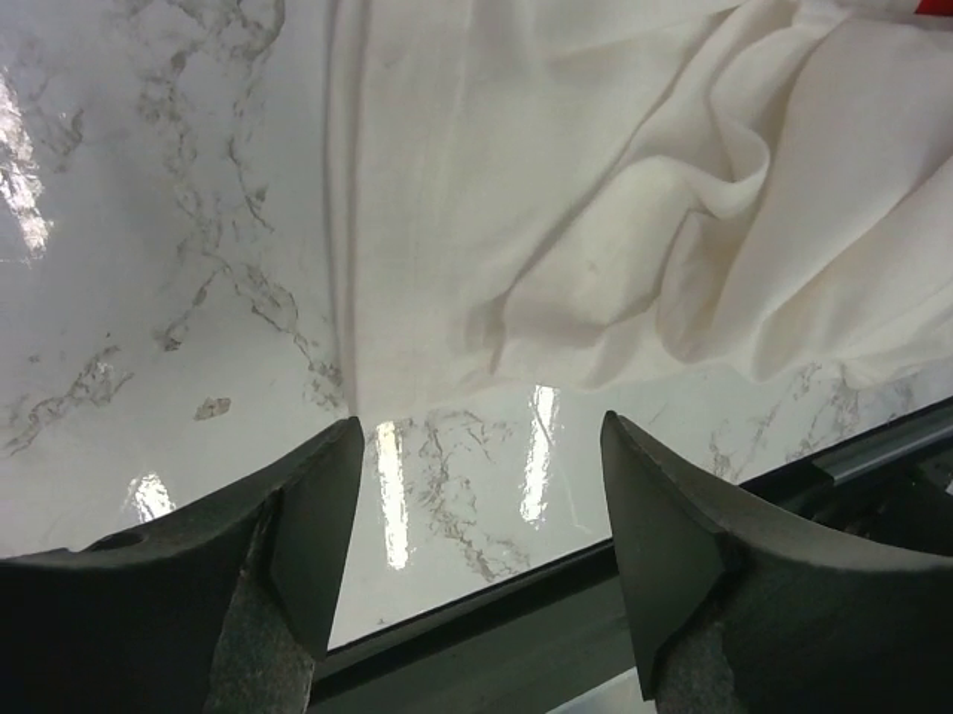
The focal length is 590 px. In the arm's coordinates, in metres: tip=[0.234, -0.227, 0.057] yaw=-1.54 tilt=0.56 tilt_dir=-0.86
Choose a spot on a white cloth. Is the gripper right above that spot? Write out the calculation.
White cloth: at (590, 194)
Going straight down, the gripper lands at: (411, 346)
Offset right in the image ≈ 0.066 m
Offset up in the image ≈ 0.041 m
Image right, in the arm's axes = (cos(yaw), sin(yaw)) = (cos(-1.54), sin(-1.54)) = (0.031, -1.000)
Image up, in the arm's axes = (-sin(yaw), cos(yaw)) = (1.000, 0.031)
Move = offset right * image right + offset up * image up = 0.066 * (0.031, -1.000) + 0.041 * (1.000, 0.031) = (0.043, -0.065) m
Target = tip + move = (0.234, -0.227) + (0.043, -0.065) = (0.277, -0.292) m
Distance to move = sqrt(0.043^2 + (-0.065)^2) = 0.078 m
Lined up (within 0.02 m)? 0.078 >= 0.02, so no
